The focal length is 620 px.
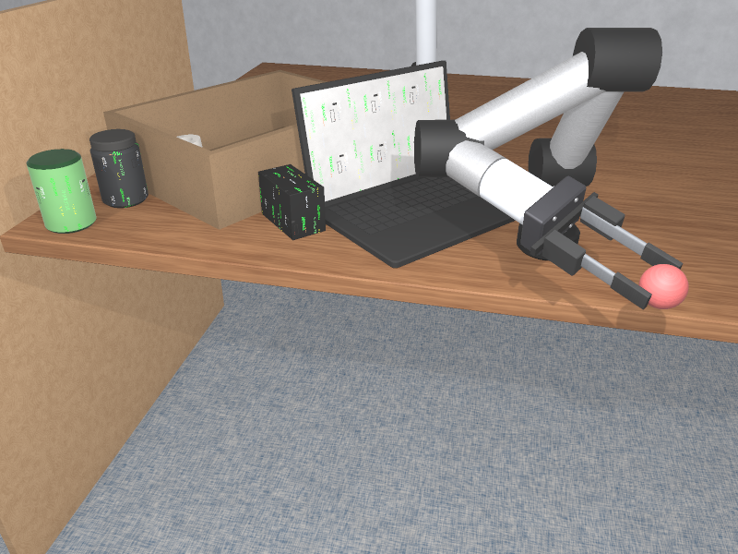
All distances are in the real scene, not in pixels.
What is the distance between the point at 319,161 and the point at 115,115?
0.37 m

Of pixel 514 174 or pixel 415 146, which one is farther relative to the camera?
pixel 415 146

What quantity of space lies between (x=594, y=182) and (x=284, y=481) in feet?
3.71

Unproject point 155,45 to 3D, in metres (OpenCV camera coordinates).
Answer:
(-0.594, -0.643, 1.733)

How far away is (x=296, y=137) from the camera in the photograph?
1012 millimetres

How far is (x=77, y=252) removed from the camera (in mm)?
923

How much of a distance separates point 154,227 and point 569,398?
1493mm

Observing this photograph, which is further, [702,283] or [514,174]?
[702,283]

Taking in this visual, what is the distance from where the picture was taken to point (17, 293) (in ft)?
4.34

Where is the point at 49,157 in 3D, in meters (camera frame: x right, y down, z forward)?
(-0.468, -0.175, 0.912)

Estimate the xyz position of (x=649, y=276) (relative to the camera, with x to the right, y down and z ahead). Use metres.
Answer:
(0.261, 0.000, 0.579)

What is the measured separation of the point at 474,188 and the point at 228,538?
1.24m

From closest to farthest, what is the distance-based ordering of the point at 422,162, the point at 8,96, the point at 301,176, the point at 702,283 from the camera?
the point at 422,162, the point at 702,283, the point at 301,176, the point at 8,96

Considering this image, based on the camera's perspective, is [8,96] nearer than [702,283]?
No

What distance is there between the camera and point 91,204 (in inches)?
37.78

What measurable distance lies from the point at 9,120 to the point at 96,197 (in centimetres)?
36.5

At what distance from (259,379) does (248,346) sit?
187mm

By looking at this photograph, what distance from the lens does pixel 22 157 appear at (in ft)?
4.24

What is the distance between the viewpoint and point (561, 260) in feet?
2.04

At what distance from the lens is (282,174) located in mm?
954

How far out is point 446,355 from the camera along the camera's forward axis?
2.17 metres

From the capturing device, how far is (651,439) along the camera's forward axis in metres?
1.85

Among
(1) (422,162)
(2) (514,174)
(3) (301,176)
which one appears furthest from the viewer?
(3) (301,176)
